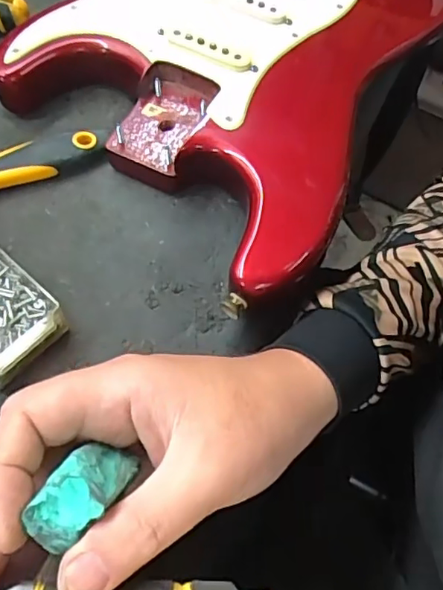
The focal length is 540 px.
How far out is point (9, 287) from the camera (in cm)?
32.4

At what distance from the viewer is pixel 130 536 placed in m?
0.211

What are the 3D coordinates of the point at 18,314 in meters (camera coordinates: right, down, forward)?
(-0.118, 0.010, 0.319)

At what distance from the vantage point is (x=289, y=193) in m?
0.328

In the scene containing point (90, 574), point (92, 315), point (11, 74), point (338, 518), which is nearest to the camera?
point (90, 574)

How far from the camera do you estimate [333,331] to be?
12.10 inches

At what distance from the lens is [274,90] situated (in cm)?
36.4

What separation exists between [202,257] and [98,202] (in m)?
0.085

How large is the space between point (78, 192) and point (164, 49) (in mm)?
121

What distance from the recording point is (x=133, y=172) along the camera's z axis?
0.370 metres

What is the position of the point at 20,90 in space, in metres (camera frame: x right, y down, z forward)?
(-0.147, -0.150, 0.383)

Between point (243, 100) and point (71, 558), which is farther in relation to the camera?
point (243, 100)

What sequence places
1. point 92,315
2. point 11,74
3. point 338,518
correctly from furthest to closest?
point 338,518
point 11,74
point 92,315

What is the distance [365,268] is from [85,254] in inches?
7.29

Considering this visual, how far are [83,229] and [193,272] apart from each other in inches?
3.24

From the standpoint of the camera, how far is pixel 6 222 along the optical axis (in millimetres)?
362

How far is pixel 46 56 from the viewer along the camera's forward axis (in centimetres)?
37.5

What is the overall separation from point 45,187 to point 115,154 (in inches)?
2.24

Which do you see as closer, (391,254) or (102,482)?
(102,482)

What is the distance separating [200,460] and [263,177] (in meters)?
0.179

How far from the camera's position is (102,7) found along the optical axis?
39.2 cm

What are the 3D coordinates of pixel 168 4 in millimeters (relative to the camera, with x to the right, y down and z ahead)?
(-41, -220, 389)
